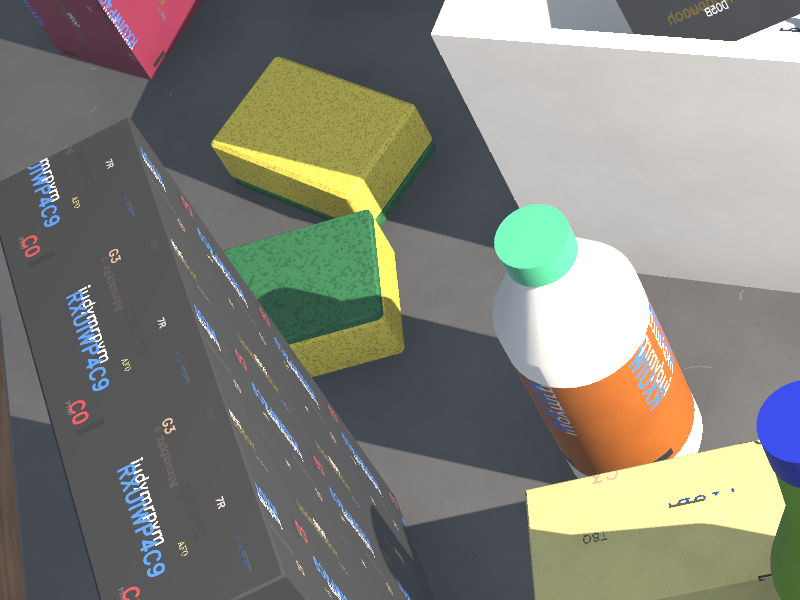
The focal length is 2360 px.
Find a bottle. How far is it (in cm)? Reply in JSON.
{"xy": [589, 347], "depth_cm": 92.5}
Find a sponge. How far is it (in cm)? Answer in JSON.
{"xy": [323, 143], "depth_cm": 113.7}
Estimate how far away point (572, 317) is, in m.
0.92
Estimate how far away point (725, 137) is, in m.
0.96
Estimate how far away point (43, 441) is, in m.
1.14
